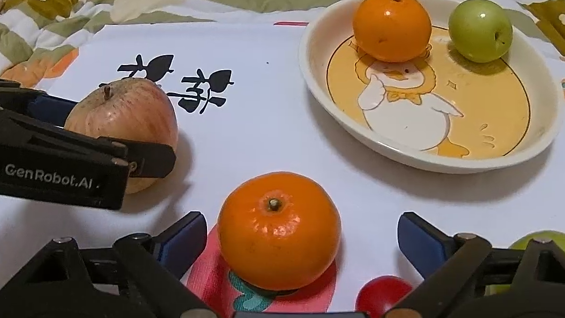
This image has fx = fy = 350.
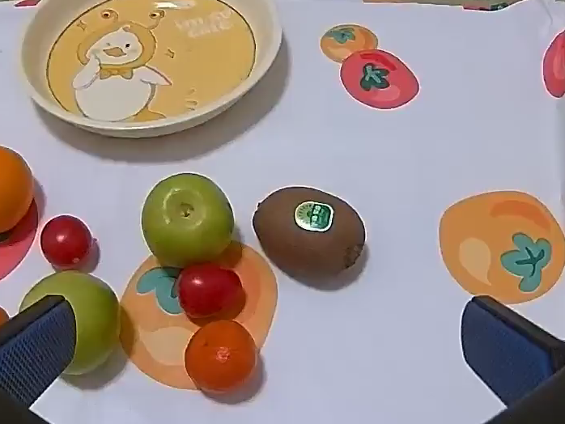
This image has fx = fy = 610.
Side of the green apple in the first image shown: right.
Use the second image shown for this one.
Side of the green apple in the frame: left.
